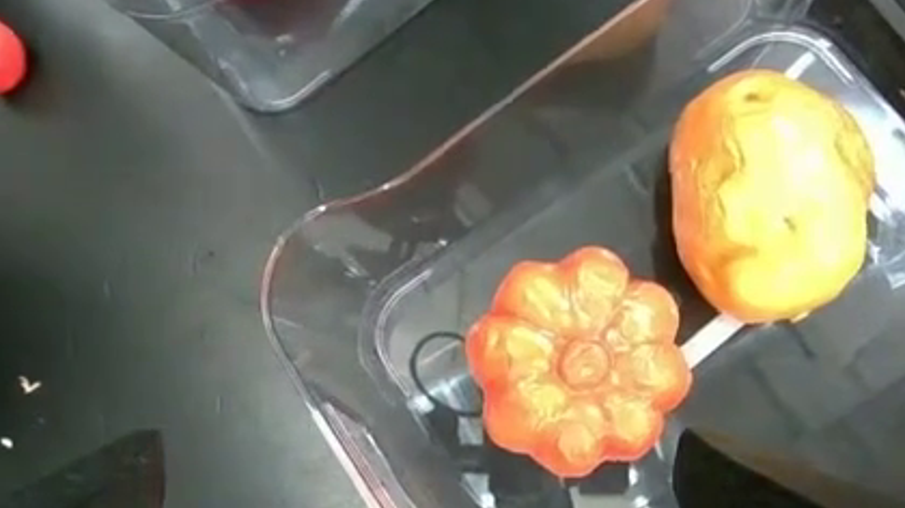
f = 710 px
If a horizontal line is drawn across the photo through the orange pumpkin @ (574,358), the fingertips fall below it.
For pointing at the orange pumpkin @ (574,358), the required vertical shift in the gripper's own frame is down.
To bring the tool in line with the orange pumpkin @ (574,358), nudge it right.
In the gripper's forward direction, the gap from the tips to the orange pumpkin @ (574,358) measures 125 mm.
